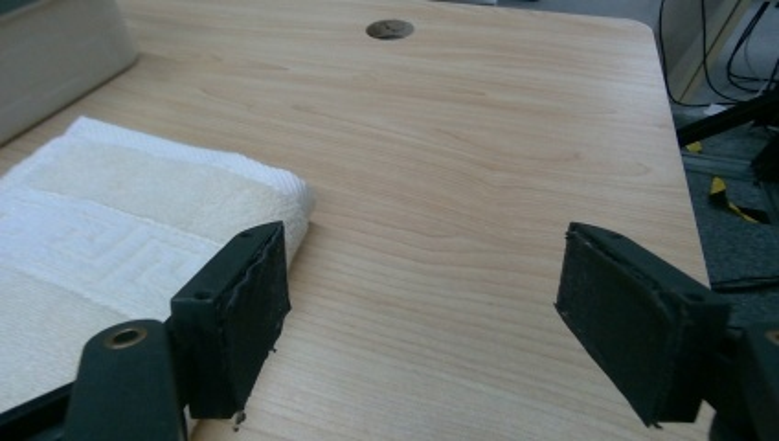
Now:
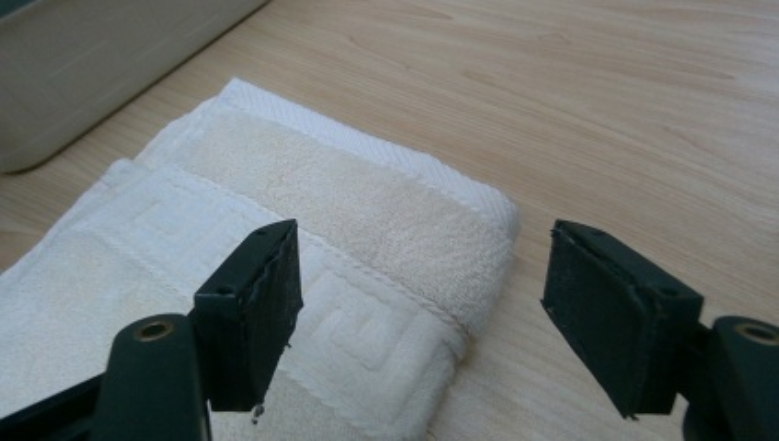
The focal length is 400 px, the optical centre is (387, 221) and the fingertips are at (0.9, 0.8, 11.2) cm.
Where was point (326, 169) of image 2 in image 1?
[156, 172]
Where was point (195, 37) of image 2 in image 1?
[56, 97]
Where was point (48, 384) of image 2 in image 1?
out of view
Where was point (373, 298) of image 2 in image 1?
[186, 251]
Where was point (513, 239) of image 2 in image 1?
[307, 207]
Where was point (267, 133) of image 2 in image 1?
[108, 153]
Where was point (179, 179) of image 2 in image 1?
[26, 195]
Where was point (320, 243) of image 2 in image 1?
[149, 222]
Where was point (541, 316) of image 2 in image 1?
[337, 263]
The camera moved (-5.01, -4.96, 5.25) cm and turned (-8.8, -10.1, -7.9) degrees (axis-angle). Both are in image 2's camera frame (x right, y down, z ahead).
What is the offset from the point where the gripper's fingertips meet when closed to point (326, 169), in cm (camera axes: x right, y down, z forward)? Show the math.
Match in image 1: (156, 172)
Lens distortion: small
With the camera's turn undone = (156, 172) rotated by (8.8, 10.1, 7.9) degrees = (248, 89)
Parallax in y = 89 − 169 = -80 px
Pixels from centre = 89 − 221 = -132 px
Depth = (focal length × move down − pixels from centre × move ahead) ÷ parallax = (400 × (-4.96) − (-132) × 5.25) ÷ (-80) = (-1984 − (-693)) ÷ (-80) = -1291 ÷ (-80) = 16.1 cm
Right of the camera = (x − centre x) × depth ÷ focal length = (326 − 387) × 16.1 ÷ 400 = -2.5 cm
Down from the camera = (y − centre y) × depth ÷ focal length = (169 − 221) × 16.1 ÷ 400 = -2.1 cm
From the fingertips = (right, down, depth) − fingertips = (-2.5, -2.1, 16.1) − (0.9, 0.8, 11.2) = (-3.4, -2.9, 4.9) cm
Is that point where the fingertips would close? no
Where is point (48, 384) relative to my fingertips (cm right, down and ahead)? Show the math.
Match in image 1: out of view, so can't triangulate
Estimated depth ≈ 12.2 cm
Right of the camera = (x − centre x) × depth ÷ focal length = (48 − 387) × 12.2 ÷ 400 = -10.3 cm
Down from the camera = (y − centre y) × depth ÷ focal length = (384 − 221) × 12.2 ÷ 400 = 5.0 cm
From the fingertips = (right, down, depth) − fingertips = (-10.3, 5.0, 12.2) − (0.9, 0.8, 11.2) = (-11.2, 4.2, 1.0) cm
Is that point where the fingertips would close? no
